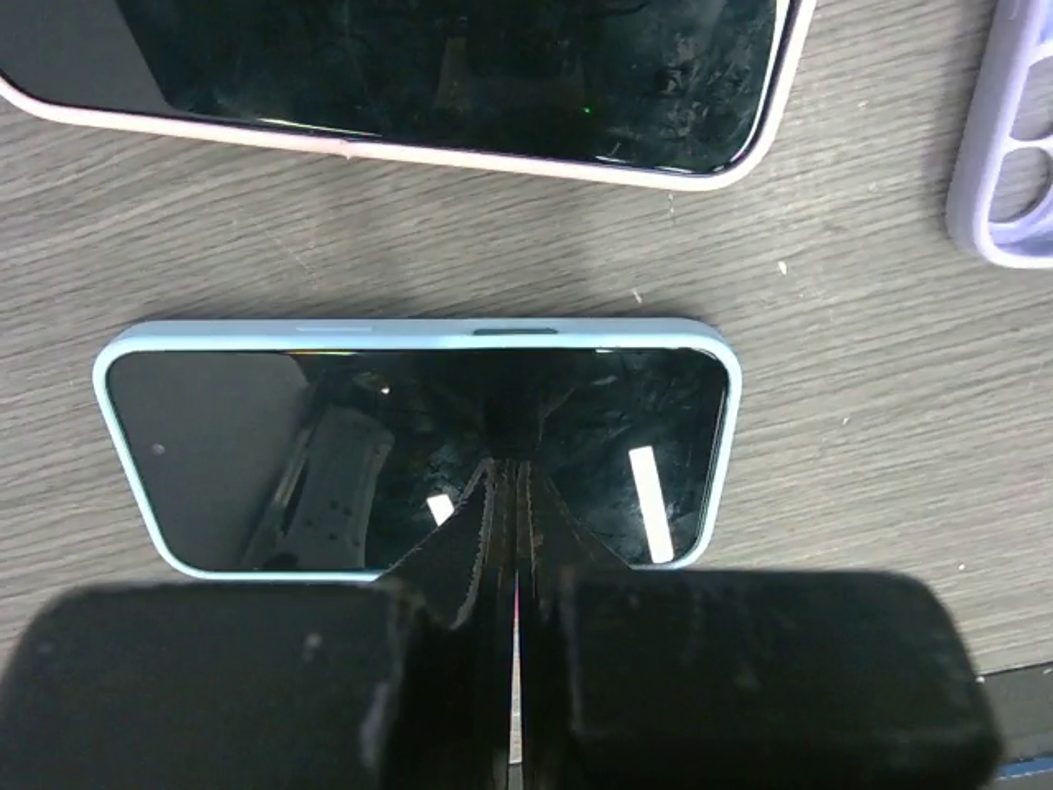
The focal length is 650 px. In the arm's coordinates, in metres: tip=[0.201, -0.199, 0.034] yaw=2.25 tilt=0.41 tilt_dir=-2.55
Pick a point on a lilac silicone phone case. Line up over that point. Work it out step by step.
Lilac silicone phone case: at (1017, 242)
Where the gripper would land: (512, 448)
Gap right in the image ≈ 0.117 m
Gap up in the image ≈ 0.049 m
Image right, in the arm's axes = (cos(yaw), sin(yaw)) = (cos(2.25), sin(2.25)) = (-0.628, 0.778)
Image up, in the arm's axes = (-sin(yaw), cos(yaw)) = (-0.778, -0.628)
Move = gap right · image right + gap up · image up = 0.117 · (-0.628, 0.778) + 0.049 · (-0.778, -0.628) = (-0.112, 0.060) m
New position = tip + move = (0.201, -0.199) + (-0.112, 0.060) = (0.089, -0.139) m
Length of the move = √((-0.112)² + 0.060²) = 0.127 m
Already lined up (within 0.02 m)? 0.127 ≥ 0.02, so no
